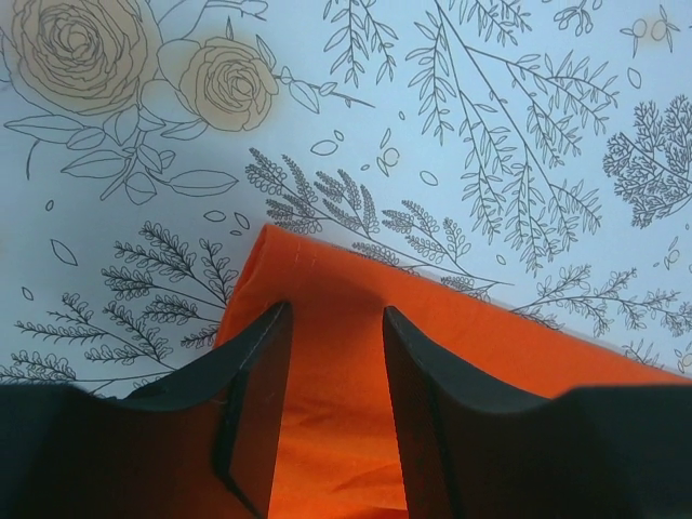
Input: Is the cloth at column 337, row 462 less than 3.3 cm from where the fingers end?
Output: no
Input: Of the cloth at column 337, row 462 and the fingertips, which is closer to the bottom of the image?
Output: the cloth at column 337, row 462
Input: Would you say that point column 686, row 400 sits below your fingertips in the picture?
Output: yes
